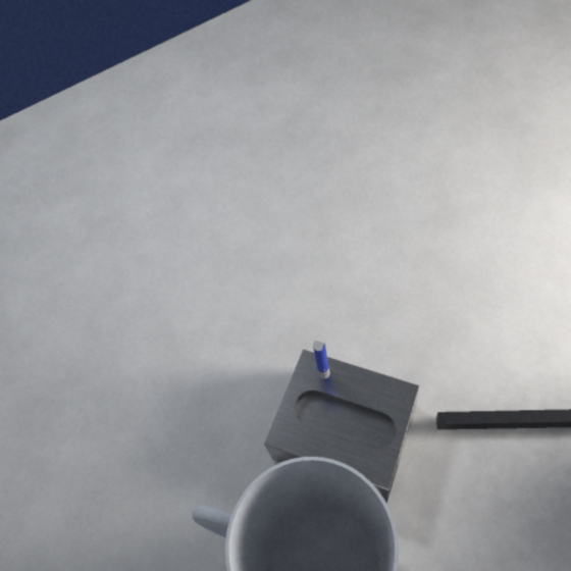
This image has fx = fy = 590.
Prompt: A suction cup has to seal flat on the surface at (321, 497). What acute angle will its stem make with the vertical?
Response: about 86°

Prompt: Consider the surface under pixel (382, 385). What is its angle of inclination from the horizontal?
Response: about 0°

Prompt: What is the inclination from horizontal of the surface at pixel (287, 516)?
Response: about 85°

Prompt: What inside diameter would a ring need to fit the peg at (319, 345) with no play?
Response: about 0.4 inches

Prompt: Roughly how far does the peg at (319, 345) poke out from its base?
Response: about 2.1 inches

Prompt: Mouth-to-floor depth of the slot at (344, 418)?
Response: about 0.4 inches

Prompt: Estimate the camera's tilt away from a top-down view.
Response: about 32°

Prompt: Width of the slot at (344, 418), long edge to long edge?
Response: about 1.1 inches

